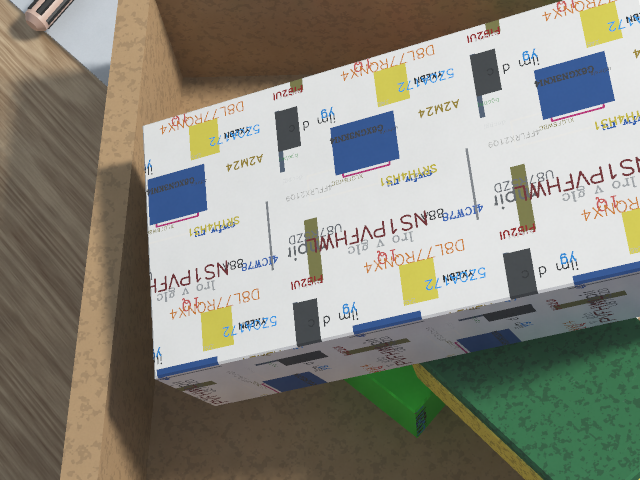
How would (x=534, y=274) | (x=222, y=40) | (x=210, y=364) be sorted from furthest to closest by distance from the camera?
(x=222, y=40), (x=210, y=364), (x=534, y=274)

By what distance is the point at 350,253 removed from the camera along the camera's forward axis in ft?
1.393

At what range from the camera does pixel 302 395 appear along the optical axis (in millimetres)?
528

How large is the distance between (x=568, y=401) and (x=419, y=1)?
19.9 cm

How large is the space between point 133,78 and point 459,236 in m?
0.178

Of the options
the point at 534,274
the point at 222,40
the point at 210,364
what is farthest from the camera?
the point at 222,40

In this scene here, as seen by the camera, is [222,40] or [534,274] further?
[222,40]

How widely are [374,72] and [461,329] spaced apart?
0.098m

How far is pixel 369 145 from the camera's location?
17.15 inches

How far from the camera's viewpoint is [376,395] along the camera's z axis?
0.507m

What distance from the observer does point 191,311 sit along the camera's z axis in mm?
442

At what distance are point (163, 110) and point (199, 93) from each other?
0.042 meters

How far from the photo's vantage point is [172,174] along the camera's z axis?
465 millimetres

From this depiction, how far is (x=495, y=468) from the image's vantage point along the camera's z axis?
507 mm

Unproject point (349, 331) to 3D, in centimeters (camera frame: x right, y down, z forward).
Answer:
(1.0, 3.1, 41.5)

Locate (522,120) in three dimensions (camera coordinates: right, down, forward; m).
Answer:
(0.068, -0.040, 0.416)

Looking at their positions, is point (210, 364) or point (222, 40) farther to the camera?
point (222, 40)

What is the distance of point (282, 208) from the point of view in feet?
1.447

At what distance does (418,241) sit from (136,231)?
142 mm

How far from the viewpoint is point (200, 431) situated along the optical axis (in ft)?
1.725

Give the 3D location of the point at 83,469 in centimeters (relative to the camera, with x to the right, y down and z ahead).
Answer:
(-8.6, 8.3, 44.9)

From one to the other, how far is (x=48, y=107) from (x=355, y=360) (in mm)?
246

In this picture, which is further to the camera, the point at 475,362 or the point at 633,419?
the point at 475,362
